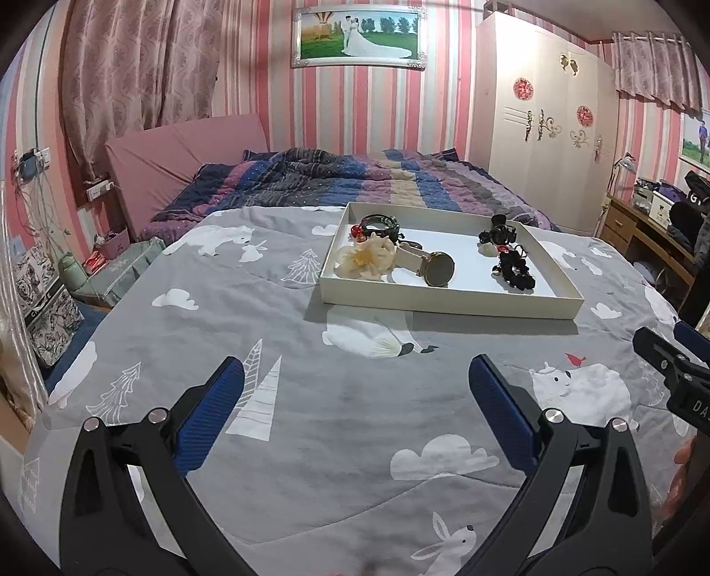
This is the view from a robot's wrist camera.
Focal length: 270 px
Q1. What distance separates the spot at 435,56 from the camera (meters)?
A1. about 1.974m

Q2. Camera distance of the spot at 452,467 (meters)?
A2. about 0.152m

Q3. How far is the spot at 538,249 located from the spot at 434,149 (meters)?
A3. about 2.643m

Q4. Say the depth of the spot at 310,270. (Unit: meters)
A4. about 0.351m

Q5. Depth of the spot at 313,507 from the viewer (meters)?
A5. about 0.130m

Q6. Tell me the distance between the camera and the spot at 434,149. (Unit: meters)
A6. about 2.578m

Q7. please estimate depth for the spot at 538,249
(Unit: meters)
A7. about 0.378m

